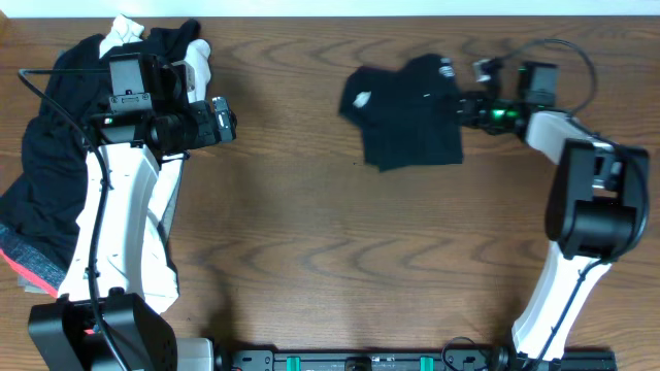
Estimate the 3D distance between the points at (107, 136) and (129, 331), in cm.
22.5
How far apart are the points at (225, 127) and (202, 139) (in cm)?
3.9
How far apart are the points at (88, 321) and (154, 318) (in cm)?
6.5
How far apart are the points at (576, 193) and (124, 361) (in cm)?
51.0
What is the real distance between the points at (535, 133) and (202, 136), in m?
0.51
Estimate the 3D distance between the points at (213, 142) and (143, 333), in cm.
34.0
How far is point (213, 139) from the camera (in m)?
0.70
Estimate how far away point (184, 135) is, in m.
0.67
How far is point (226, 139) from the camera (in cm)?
71.5
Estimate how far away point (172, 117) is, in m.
0.65
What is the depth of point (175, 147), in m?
0.67
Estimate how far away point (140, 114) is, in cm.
53.8
